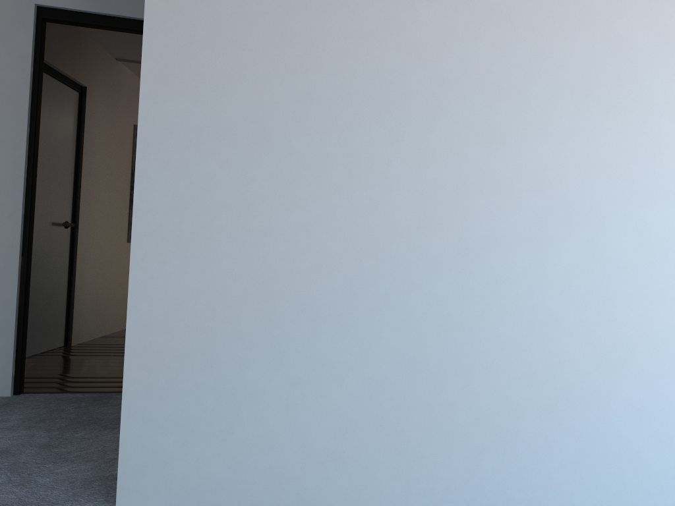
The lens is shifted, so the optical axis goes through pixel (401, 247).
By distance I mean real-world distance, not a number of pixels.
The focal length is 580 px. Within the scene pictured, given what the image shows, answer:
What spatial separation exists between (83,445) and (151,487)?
29.5 inches

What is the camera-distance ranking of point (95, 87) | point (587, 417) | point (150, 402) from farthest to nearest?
point (95, 87)
point (587, 417)
point (150, 402)

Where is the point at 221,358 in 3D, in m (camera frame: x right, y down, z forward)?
(-0.57, 0.36, 1.85)

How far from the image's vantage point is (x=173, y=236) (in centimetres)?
184

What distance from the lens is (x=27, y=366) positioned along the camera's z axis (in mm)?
3804

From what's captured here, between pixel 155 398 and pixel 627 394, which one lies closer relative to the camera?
pixel 155 398

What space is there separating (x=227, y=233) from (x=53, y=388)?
7.09 ft

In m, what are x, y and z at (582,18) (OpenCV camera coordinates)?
(0.62, -0.78, 1.98)

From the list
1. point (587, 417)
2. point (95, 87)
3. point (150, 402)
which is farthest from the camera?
point (95, 87)

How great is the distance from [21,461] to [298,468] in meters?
1.13

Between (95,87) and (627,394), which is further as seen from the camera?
(95,87)

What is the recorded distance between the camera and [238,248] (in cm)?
186

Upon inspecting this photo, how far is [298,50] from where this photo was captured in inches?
74.4

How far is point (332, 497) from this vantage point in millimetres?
1875

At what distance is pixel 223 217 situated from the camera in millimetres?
1859

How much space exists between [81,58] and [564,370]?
4464 mm

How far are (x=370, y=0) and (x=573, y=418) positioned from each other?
60.9 inches

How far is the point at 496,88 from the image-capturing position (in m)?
1.95

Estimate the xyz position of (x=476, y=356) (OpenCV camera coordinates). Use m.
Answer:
(0.25, 0.36, 1.93)

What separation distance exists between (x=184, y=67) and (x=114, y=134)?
3929 mm

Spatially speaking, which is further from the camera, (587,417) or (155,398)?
(587,417)

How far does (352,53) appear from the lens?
6.25 ft

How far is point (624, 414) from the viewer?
1967 mm
